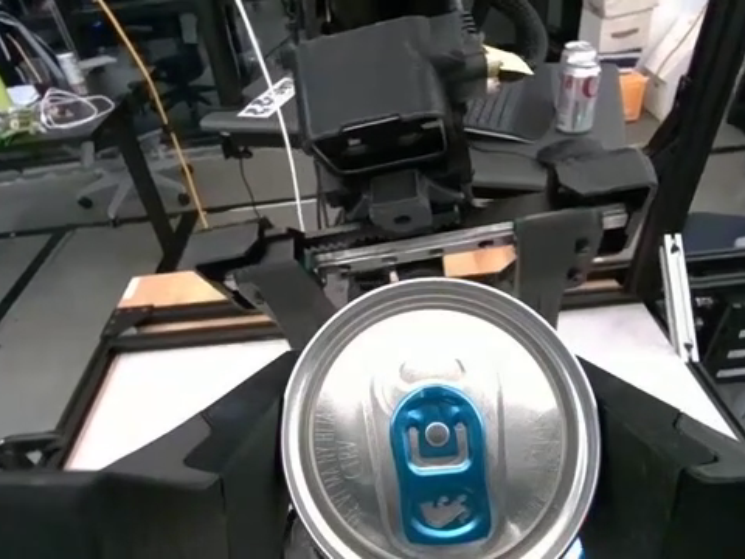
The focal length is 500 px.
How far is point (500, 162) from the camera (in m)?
0.877
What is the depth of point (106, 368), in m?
0.661
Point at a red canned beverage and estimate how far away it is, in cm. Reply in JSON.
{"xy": [581, 61], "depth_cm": 85.8}
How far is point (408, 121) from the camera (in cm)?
13.9
